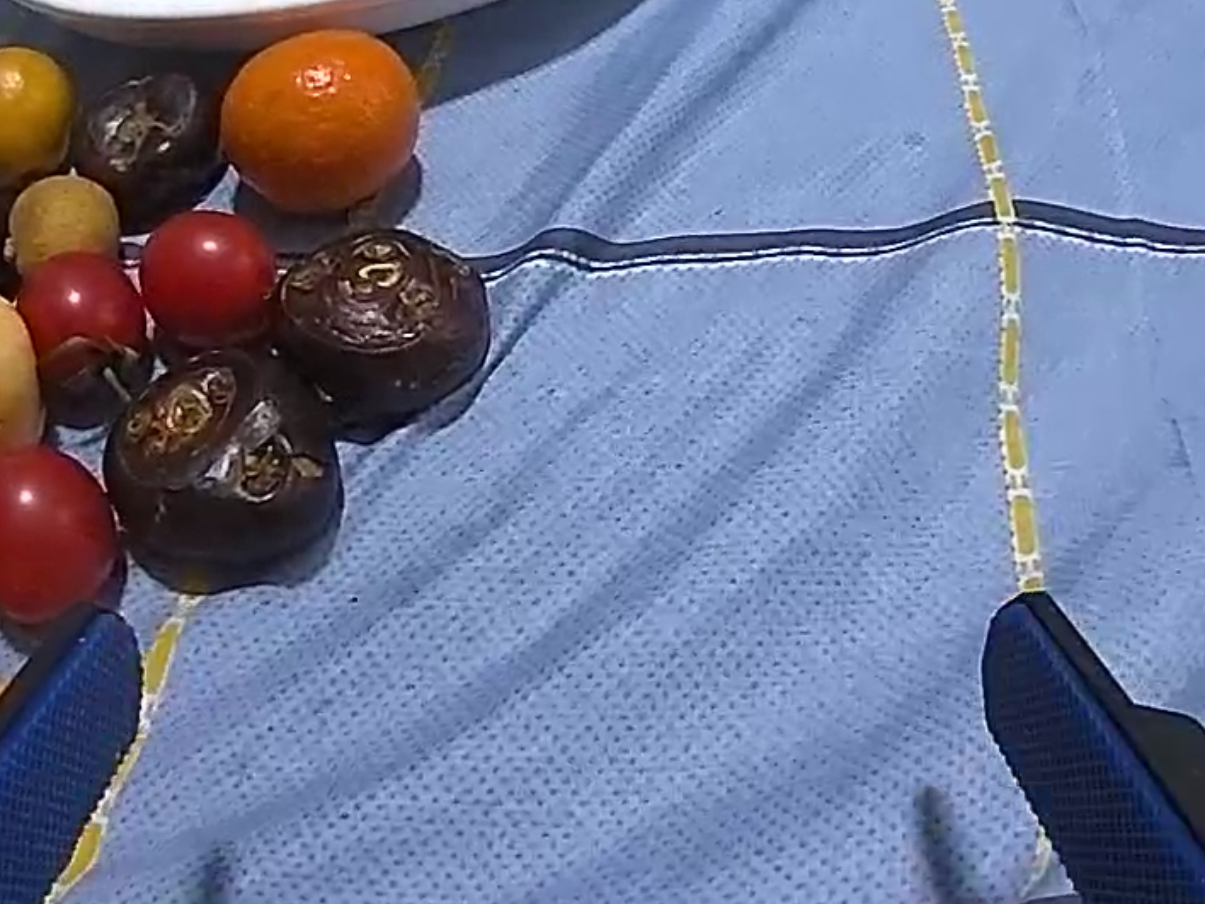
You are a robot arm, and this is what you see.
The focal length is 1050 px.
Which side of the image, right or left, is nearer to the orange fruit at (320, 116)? Left.
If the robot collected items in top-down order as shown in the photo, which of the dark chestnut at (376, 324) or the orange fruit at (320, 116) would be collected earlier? The orange fruit.
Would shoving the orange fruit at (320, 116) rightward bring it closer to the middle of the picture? Yes.
